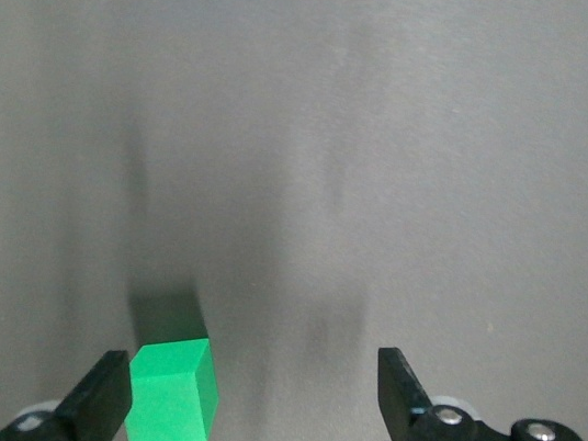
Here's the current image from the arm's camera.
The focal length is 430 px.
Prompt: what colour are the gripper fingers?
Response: black

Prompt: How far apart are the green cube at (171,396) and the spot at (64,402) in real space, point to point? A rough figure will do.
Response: 0.07 m

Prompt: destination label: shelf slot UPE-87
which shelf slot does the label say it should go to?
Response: slot UPE-87

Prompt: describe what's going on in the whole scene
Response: a robot gripper with two black fingers is open over a smooth grey surface. a green block is near the left finger, and the rest of the surface is mostly empty apart from some soft shadows and reflections.

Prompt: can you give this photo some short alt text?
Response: a bright green block sits by the left finger of an open black gripper on a plain grey surface.

